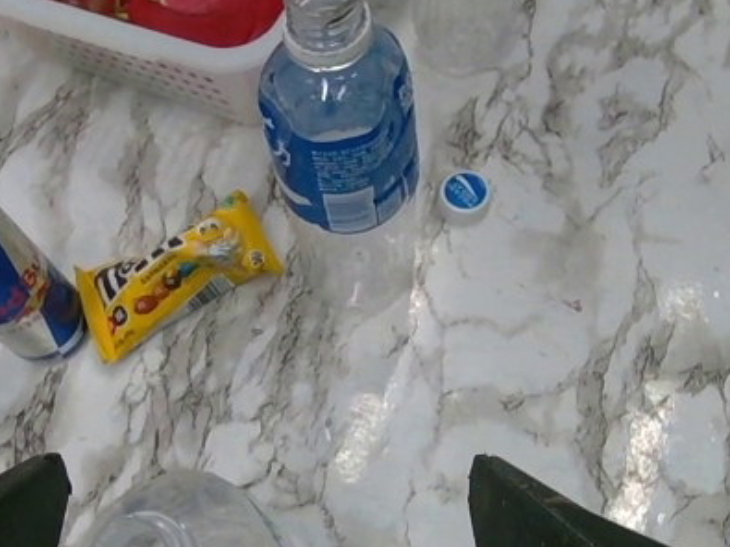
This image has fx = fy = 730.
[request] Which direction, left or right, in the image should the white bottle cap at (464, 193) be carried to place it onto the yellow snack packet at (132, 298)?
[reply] Left.
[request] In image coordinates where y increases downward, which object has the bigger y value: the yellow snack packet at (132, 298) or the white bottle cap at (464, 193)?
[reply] The yellow snack packet.
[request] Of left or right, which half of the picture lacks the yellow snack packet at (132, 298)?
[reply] Right.
